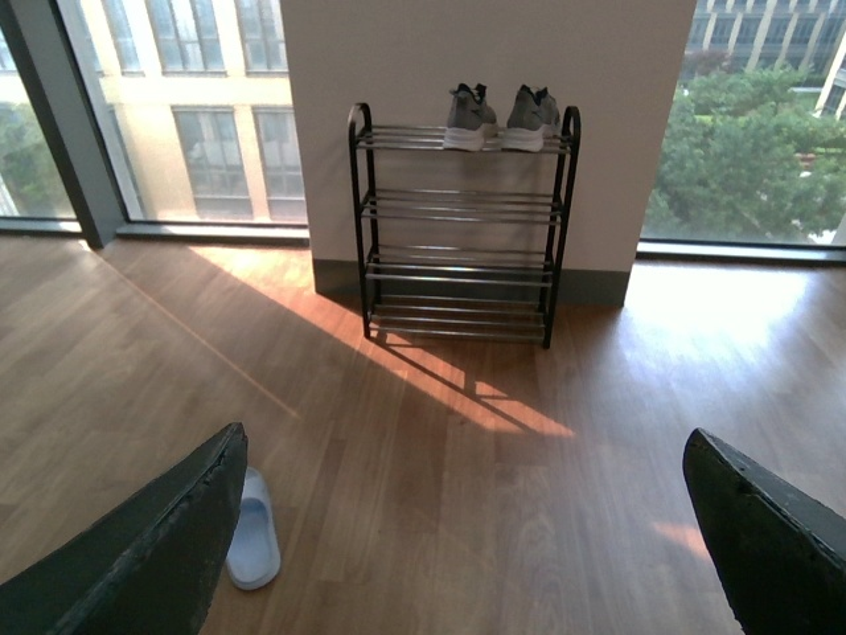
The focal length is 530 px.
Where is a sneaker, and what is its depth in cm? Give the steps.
Location: (471, 125)
Endpoints: (449, 114), (497, 120)
Span in the image = √((497 - 449)² + (120 - 114)²) = 48 px
Actual span ≈ 10.9 cm
Depth = focal length · actual span / span in the image = 530 · 10.9 / 48 = 120.4 cm
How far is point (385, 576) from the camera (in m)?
0.831
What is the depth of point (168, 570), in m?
0.074
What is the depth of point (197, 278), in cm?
167.8
